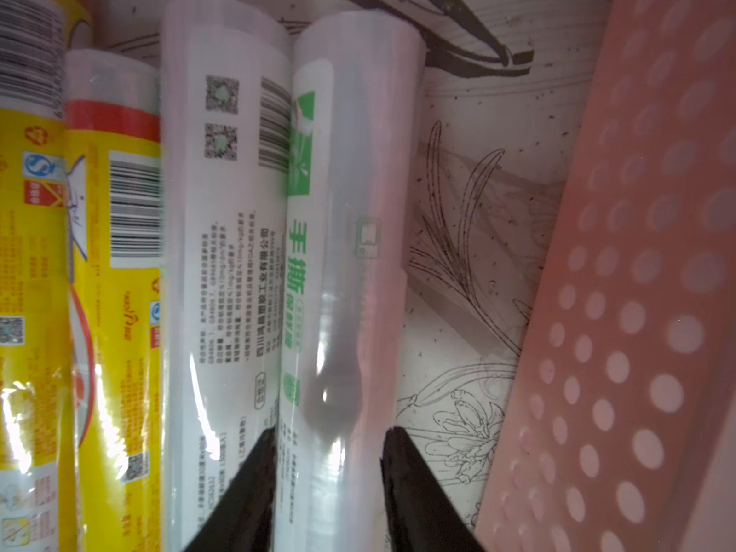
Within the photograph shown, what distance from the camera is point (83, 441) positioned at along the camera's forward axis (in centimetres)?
11.1

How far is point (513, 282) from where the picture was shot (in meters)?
0.154

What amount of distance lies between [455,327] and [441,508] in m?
0.094

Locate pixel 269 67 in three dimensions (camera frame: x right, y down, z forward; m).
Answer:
(-0.033, -0.065, 0.100)

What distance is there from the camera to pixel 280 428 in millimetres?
117

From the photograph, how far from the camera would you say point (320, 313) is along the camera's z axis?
0.104m

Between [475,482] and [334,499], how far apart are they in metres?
0.090

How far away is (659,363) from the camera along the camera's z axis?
0.092 m

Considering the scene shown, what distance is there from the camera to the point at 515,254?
0.500 ft

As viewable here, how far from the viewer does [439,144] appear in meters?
0.144

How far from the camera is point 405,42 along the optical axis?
0.099 meters

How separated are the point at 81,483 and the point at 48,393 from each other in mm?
37

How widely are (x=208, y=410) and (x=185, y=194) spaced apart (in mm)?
70

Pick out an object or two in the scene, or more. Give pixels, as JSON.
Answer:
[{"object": "basket wall", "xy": [640, 287]}]

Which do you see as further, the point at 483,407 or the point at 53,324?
the point at 483,407

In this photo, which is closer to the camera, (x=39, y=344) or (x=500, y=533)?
(x=39, y=344)

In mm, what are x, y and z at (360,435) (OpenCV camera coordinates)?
(-3, 51, 108)
